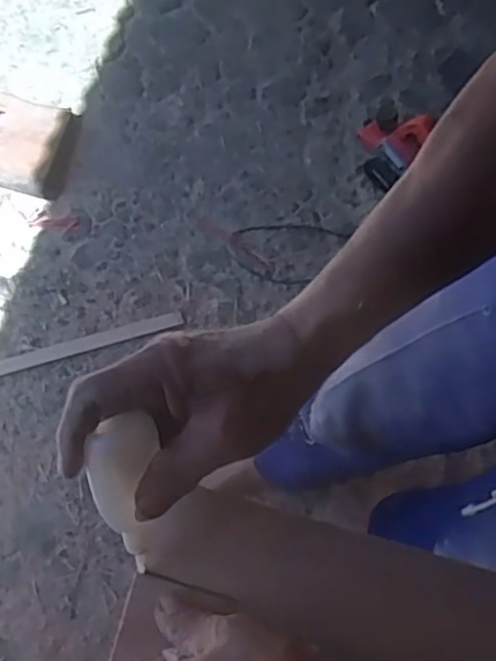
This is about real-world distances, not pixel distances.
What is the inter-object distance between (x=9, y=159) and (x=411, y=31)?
3.068 feet

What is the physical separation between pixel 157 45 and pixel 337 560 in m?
1.376

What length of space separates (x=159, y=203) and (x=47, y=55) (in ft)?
1.387

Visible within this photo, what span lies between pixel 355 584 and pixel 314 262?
3.282 feet

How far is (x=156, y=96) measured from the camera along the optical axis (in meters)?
1.472

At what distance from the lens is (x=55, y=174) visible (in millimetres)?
1354

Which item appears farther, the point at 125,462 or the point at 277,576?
the point at 277,576

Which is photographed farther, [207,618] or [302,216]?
[302,216]

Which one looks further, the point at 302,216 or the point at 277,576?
the point at 302,216

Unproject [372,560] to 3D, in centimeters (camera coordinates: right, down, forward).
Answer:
(7.2, 13.8, 41.7)

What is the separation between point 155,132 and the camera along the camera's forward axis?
4.700 ft

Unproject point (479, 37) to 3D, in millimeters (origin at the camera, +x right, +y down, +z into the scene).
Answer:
(489, -628, 1624)

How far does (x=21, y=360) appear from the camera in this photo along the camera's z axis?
120.5cm

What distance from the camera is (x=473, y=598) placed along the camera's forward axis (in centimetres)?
42.3

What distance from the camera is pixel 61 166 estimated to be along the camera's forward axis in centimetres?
135.7

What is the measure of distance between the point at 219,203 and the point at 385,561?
1.058 meters

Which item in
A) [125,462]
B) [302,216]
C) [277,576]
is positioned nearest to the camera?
[125,462]

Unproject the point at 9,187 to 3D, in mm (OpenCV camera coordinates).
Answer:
(-468, -277, 1328)

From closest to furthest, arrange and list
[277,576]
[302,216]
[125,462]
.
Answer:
1. [125,462]
2. [277,576]
3. [302,216]

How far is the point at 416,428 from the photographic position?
0.685m

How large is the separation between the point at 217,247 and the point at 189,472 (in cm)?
102.3

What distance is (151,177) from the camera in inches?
55.06

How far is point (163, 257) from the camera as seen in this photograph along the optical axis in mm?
1337
